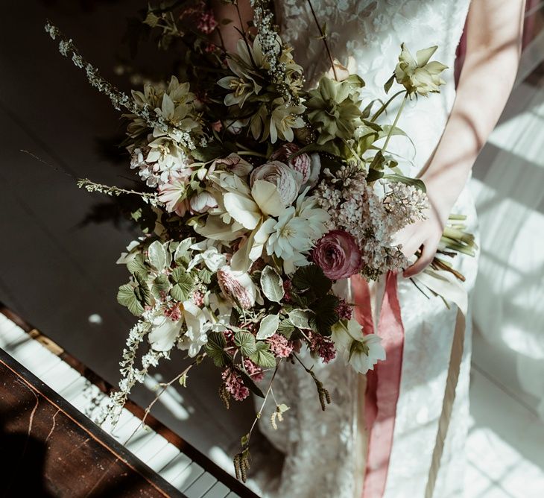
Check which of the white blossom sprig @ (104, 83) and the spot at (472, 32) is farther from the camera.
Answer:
spot at (472, 32)
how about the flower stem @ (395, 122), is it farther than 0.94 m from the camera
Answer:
yes
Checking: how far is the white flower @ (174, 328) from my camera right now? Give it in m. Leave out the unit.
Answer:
1.30
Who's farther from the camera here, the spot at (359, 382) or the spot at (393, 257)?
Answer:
spot at (359, 382)
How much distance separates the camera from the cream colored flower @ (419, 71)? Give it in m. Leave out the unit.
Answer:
1.26
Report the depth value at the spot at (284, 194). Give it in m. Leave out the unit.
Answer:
1.20
